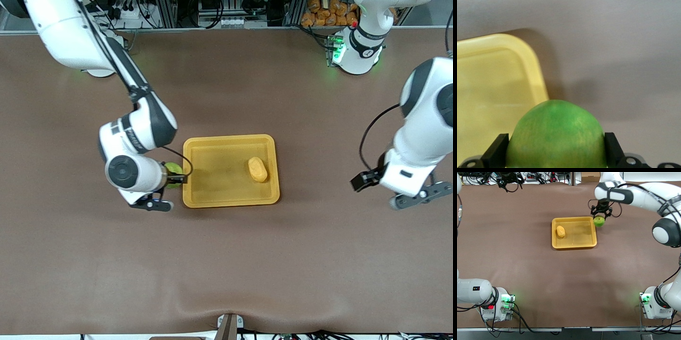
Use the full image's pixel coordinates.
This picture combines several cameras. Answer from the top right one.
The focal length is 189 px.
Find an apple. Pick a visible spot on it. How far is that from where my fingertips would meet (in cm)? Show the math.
Where the fingertips would meet: at (556, 138), depth ≈ 16.4 cm
Apple: at (554, 140), depth ≈ 12.9 cm
Forward = object depth - fingertip depth = 12.9 - 16.4 = -3.5 cm
Right of the fingertips ≈ 0.0 cm
Down from the fingertips ≈ -1.2 cm
Straight-line distance = √(forward² + right² + down²) = √((-3.5)² + 0.0² + (-1.2)²) = 3.7 cm
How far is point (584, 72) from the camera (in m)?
0.233
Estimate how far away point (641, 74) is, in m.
0.232
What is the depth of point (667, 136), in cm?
26.9
